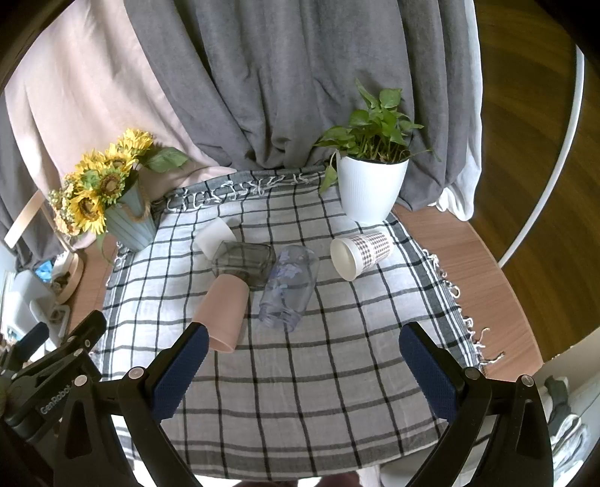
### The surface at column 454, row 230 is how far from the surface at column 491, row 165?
~18.4 cm

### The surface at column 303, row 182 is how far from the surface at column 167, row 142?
~36.0 cm

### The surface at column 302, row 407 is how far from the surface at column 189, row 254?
~37.1 cm

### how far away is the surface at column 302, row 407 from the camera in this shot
Approximately 26.6 cm.

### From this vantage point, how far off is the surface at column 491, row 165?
Around 34.5 cm.

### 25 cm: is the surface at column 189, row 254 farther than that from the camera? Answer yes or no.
Yes

